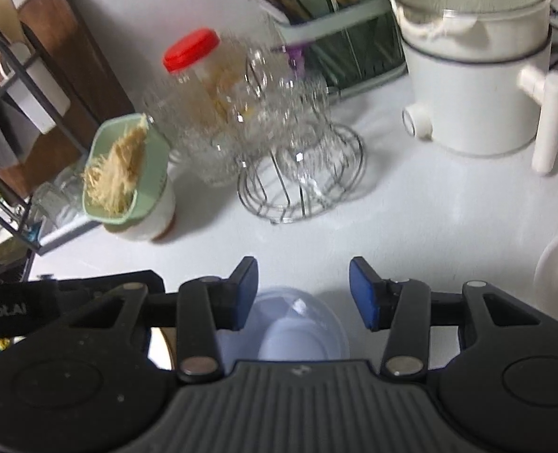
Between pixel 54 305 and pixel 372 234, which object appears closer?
pixel 54 305

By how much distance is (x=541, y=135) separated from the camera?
0.805ft

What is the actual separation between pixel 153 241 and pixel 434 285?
1.215ft

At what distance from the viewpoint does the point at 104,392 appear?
0.049 m

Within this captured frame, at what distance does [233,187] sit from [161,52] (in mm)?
263

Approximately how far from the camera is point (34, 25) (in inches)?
15.09

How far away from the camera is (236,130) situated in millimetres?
434

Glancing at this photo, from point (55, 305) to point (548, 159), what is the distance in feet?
1.268

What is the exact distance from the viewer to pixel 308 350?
1.015 feet

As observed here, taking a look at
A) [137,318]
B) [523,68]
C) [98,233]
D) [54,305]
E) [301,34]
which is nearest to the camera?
[137,318]

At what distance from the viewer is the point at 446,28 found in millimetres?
227

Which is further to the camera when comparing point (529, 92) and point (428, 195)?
point (428, 195)

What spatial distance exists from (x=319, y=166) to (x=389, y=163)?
0.109m

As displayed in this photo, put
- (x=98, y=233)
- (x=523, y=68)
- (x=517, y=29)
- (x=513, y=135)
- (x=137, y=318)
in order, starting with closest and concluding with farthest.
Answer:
(x=137, y=318) < (x=517, y=29) < (x=523, y=68) < (x=513, y=135) < (x=98, y=233)

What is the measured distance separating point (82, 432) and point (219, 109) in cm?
42.5

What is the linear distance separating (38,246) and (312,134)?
0.602m

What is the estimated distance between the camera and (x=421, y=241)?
322 mm

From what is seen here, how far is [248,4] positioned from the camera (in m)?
0.453

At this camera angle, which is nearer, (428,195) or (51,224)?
(428,195)

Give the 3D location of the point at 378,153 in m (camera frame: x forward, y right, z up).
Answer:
(0.406, 0.122, 0.088)

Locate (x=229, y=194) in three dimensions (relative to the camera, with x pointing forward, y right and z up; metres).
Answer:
(0.470, -0.067, 0.042)

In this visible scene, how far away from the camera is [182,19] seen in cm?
46.0

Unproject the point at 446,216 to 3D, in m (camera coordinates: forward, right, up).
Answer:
(0.324, 0.168, 0.006)
